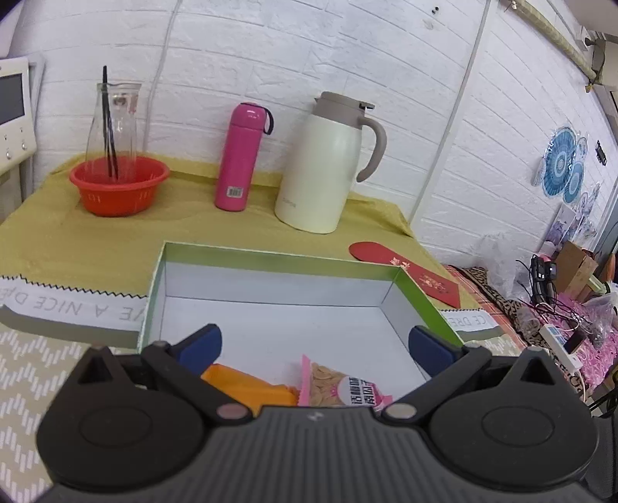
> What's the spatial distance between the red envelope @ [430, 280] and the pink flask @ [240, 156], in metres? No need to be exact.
Roughly 0.41 m.
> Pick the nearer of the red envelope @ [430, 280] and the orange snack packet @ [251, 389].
The orange snack packet.
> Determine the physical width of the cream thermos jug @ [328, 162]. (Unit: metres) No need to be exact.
The cream thermos jug @ [328, 162]: about 0.14 m.
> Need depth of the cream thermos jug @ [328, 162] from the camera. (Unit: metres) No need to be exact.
Estimated at 0.48 m.
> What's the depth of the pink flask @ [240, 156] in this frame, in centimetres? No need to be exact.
I'd estimate 47 cm.
